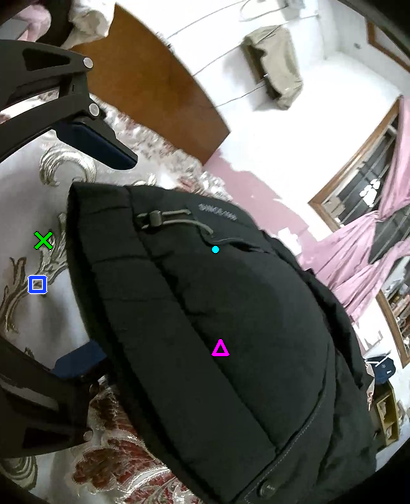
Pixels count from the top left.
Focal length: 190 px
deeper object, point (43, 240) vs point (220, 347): Point (43, 240).
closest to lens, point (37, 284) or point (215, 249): Point (37, 284).
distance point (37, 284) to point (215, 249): 12 cm.
